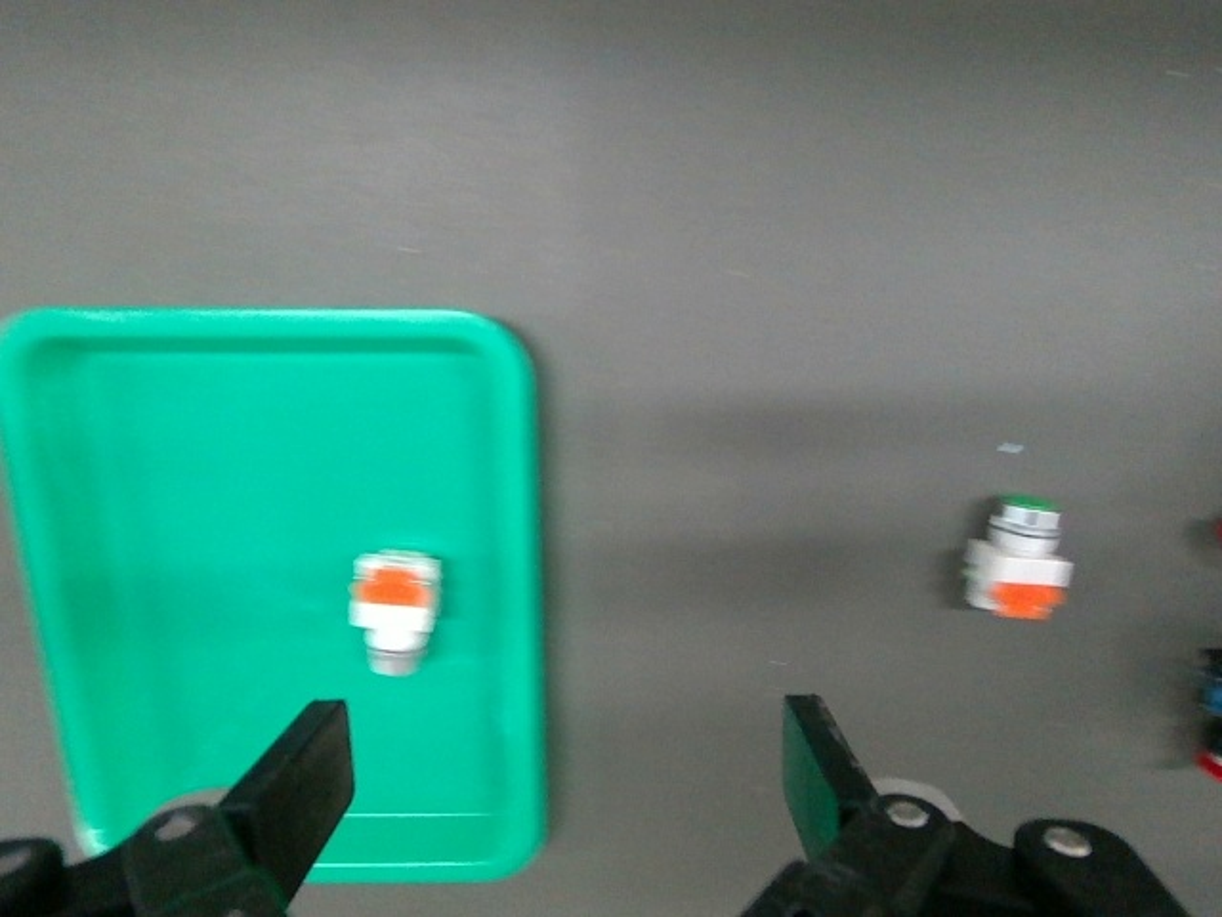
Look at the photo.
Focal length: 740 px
For the green tray at pixel (153, 442) to get to the white-grey button, it must be dragged across the image to the right.
For the green tray at pixel (153, 442) versus the white-grey button in the camera frame, the vertical direction is up.
